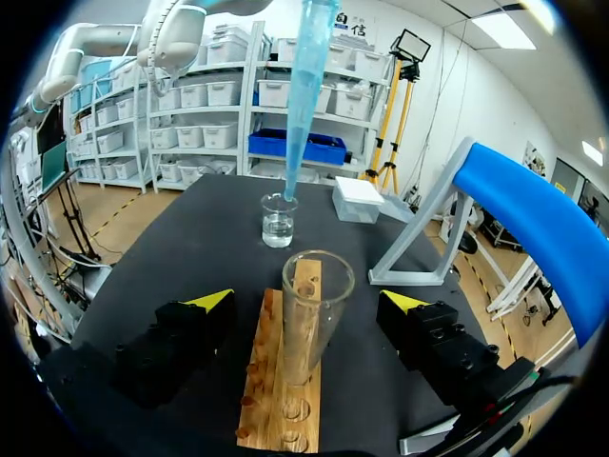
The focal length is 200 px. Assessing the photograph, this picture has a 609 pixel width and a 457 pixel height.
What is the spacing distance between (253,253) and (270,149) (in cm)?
145.8

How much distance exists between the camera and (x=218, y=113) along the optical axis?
185.7cm

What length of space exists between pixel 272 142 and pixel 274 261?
57.29 inches

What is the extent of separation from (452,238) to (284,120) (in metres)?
2.14

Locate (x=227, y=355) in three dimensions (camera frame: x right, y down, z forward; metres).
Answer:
(-0.098, 0.161, 0.190)

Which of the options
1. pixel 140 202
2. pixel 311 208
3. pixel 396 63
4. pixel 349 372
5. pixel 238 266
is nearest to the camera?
pixel 349 372

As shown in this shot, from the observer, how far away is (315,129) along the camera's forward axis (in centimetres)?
206.6

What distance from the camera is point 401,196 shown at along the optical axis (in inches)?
96.26

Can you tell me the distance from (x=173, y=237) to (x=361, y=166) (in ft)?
5.70

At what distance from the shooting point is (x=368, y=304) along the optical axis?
288 millimetres

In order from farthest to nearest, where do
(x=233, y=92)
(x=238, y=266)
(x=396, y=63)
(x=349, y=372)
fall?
1. (x=233, y=92)
2. (x=396, y=63)
3. (x=238, y=266)
4. (x=349, y=372)

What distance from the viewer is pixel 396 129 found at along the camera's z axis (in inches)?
77.10

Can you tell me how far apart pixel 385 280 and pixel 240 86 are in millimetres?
1968

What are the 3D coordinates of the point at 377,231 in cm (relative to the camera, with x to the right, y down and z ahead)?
(16.4, 2.2, 46.3)

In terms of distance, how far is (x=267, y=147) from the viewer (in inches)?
63.20

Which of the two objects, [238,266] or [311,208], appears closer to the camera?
[238,266]

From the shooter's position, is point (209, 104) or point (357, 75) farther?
point (209, 104)

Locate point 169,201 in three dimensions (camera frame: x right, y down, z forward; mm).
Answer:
(-1500, -227, 1787)

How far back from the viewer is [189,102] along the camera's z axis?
143.6 cm

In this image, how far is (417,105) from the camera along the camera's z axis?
1.80 metres

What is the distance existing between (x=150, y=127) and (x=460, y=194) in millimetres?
2506

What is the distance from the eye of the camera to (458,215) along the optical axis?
0.828 ft

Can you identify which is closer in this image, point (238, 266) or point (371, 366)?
point (371, 366)
